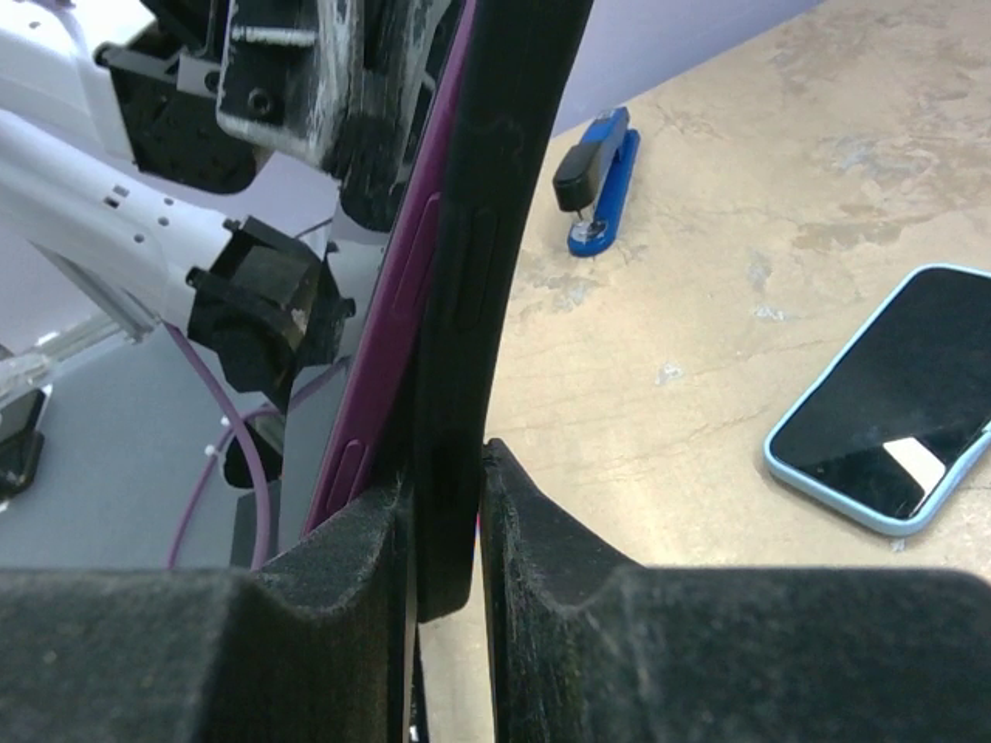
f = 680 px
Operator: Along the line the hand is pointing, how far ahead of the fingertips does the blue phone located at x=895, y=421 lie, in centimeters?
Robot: 10 cm
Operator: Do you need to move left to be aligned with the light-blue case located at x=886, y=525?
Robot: No
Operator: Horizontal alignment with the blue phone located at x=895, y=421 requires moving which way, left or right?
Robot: Right
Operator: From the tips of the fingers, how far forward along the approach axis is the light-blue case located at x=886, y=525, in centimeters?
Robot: 5 cm
